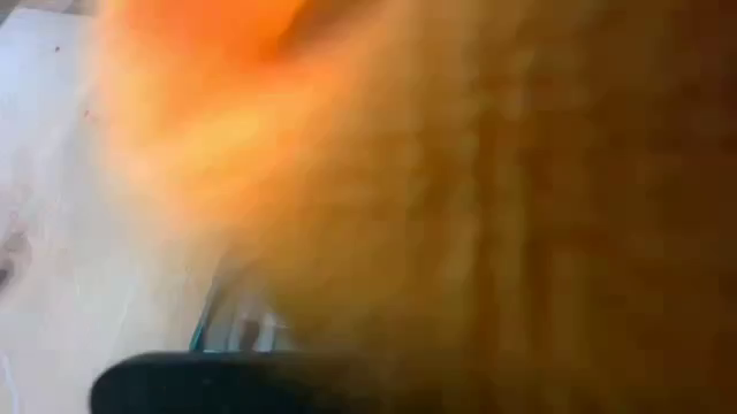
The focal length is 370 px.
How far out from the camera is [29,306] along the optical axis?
0.092 meters

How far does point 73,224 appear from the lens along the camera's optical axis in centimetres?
10.0

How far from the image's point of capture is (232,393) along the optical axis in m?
0.035

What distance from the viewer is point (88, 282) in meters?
0.094

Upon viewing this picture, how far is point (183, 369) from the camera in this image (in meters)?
0.034

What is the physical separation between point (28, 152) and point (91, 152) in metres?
0.019

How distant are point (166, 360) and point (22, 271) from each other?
9.4cm

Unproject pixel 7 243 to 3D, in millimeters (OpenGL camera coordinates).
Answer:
(-96, -9, -98)

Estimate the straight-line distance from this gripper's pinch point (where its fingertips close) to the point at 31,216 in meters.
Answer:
0.105

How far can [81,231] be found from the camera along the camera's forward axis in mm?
99

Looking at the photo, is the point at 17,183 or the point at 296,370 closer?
the point at 296,370

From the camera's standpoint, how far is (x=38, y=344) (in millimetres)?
89

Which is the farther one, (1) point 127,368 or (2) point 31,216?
(2) point 31,216

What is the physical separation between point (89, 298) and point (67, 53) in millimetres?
80

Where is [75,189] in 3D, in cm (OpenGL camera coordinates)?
(-8.3, 0.6, -10.3)

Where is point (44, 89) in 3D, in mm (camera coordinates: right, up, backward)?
(-99, 37, -112)

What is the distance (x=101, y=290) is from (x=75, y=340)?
0.013 m

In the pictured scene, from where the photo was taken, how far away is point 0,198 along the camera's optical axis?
10.2cm

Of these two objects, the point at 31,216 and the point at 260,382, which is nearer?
the point at 260,382

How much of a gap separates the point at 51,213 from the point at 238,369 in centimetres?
10.2

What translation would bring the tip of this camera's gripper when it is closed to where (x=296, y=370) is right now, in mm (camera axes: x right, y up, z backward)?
(-17, 4, 75)

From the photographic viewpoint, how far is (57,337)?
0.090 meters
